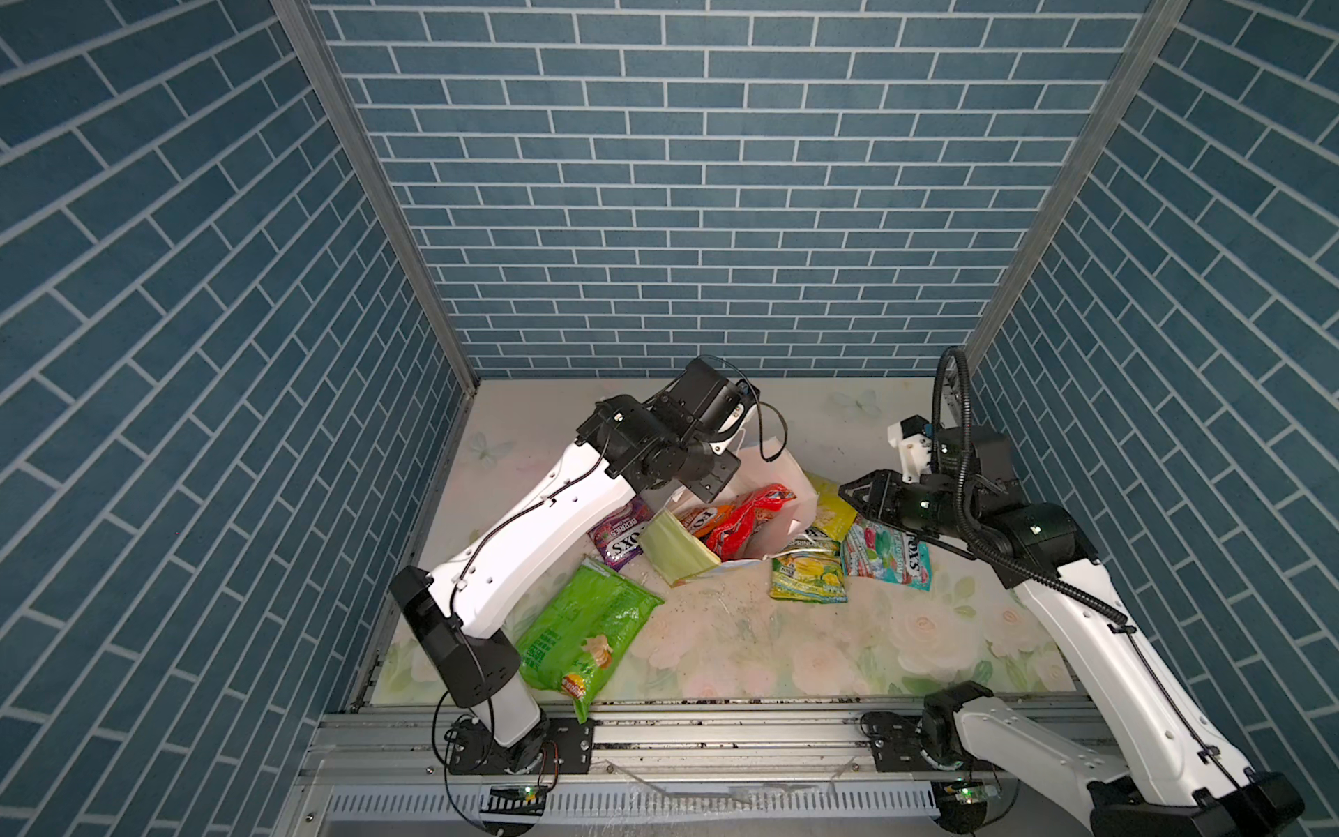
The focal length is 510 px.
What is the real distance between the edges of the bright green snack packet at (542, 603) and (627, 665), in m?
0.173
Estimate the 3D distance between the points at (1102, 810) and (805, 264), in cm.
89.4
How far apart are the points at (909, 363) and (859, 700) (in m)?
0.774
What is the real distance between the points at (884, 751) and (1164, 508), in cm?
52.9
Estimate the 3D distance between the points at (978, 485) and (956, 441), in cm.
5.0
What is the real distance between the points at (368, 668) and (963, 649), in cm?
99.2
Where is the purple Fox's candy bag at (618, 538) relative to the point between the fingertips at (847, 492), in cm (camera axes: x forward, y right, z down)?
21.4, -35.8, 11.2
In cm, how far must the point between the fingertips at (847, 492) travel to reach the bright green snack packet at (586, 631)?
46.6
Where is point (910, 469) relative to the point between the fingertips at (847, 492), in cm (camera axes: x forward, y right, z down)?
-8.0, 5.6, -4.0
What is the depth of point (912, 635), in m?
0.864
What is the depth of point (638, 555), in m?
0.932
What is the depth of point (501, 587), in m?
0.423
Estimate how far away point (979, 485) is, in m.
0.522
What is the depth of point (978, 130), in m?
0.846
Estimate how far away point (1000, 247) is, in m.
1.008
